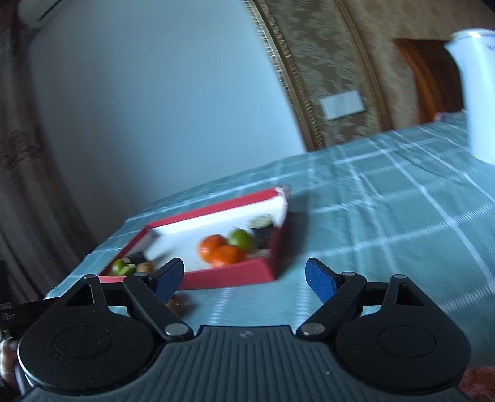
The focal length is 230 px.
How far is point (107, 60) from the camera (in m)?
0.793
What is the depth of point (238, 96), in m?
0.861
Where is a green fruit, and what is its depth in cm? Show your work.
Pixel: (239, 237)
Edge pixels: (230, 233), (253, 246)
Apparent span = √((253 - 230)² + (246 - 233)²) = 26 px
Real span ≈ 3.5 cm
Distance from the camera = focal length · real span / apparent span = 230 · 3.5 / 26 = 31.0 cm
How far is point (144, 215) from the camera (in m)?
0.739
